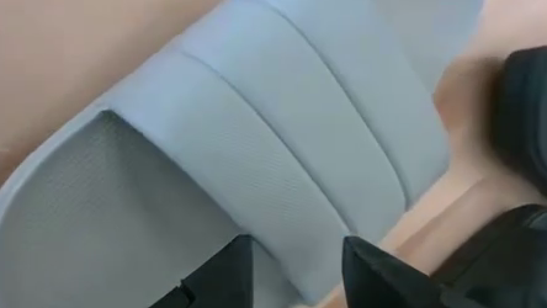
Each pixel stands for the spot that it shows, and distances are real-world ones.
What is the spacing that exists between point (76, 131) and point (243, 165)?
47mm

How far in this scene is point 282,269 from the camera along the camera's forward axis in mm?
127

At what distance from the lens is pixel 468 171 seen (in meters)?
0.246

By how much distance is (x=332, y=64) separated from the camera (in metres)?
0.129

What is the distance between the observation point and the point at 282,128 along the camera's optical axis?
0.122 meters

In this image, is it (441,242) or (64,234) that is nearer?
(64,234)

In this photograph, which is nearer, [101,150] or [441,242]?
[101,150]

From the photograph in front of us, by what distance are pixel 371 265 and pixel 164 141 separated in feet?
0.200

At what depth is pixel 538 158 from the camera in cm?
25.2

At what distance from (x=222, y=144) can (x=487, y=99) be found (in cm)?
19.9

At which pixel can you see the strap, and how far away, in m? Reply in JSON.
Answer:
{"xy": [291, 245], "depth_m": 0.125}

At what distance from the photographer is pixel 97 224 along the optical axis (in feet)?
0.415

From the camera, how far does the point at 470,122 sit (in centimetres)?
24.2

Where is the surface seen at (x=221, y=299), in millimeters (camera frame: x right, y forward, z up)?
(-9, 67, -25)

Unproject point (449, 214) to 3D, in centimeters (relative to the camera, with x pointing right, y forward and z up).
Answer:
(10.6, 24.1, -3.7)

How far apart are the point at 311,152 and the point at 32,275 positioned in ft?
0.295

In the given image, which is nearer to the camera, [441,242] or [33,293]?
[33,293]

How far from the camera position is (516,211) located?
0.270m
